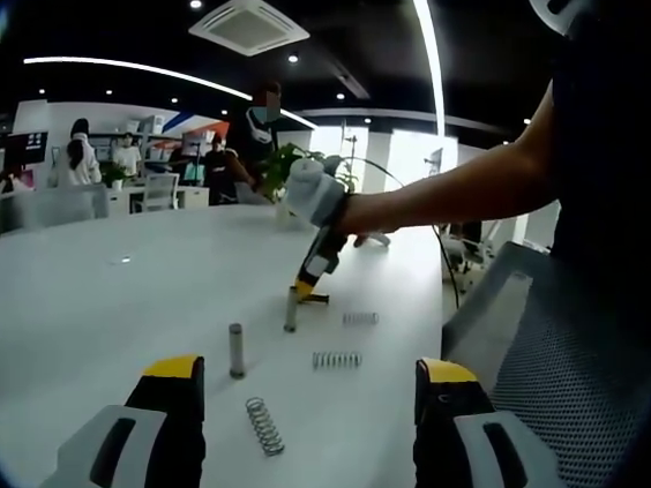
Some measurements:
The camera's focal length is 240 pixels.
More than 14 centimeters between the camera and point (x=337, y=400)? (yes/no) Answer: yes
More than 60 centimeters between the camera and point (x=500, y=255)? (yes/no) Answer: no
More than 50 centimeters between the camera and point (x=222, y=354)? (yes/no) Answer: no
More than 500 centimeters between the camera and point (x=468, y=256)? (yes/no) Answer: no
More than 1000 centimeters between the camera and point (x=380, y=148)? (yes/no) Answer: no
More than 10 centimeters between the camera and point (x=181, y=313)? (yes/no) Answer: yes
